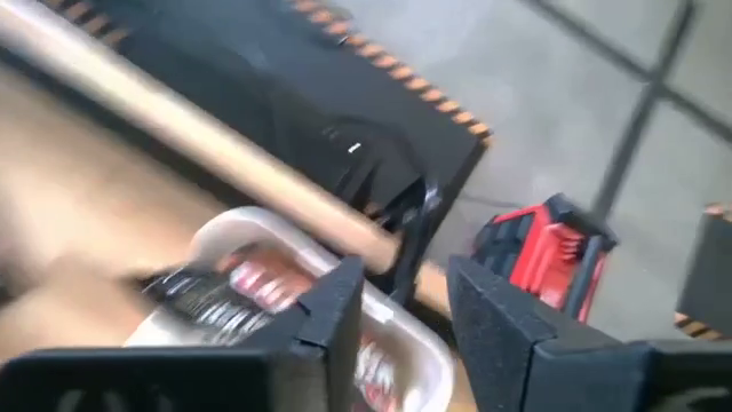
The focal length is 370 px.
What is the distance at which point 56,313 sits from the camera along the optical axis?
21.7cm

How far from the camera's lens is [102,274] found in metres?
0.225

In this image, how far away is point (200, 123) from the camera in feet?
0.812

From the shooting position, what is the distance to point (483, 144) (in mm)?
1290

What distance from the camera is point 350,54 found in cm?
125.0

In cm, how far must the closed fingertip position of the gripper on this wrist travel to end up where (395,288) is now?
11.9

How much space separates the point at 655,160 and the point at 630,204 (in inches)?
9.20

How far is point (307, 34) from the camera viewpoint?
4.055 feet

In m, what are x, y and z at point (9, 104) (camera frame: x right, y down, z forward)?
(-0.230, -0.065, 0.233)

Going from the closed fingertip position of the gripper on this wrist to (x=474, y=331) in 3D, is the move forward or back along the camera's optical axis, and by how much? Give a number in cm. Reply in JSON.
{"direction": "back", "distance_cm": 2.6}

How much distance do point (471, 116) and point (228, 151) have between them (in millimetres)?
1178

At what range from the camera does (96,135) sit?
0.784 ft

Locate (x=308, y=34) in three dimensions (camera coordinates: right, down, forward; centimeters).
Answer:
(-21.9, -57.7, 123.7)

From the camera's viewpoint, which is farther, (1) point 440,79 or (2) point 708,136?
(2) point 708,136

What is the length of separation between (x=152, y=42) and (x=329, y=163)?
356 millimetres

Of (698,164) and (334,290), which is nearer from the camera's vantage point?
(334,290)

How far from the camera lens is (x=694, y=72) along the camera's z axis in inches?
61.96

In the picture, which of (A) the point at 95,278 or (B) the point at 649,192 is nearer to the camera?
(A) the point at 95,278

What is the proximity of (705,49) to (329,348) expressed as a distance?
7.383 feet

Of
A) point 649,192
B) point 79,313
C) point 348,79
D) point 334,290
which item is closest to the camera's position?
point 334,290

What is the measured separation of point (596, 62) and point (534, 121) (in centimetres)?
42.1

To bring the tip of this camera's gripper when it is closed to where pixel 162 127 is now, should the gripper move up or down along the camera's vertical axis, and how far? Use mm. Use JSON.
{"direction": "up", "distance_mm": 69}

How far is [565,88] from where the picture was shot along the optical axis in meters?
1.414

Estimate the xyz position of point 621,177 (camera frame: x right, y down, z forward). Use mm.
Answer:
(934, -110, 1385)

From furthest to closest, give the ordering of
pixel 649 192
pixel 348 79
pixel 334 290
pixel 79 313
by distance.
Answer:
pixel 649 192, pixel 348 79, pixel 79 313, pixel 334 290

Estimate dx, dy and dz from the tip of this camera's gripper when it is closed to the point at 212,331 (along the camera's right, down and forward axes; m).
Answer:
(-0.087, 0.040, 0.065)
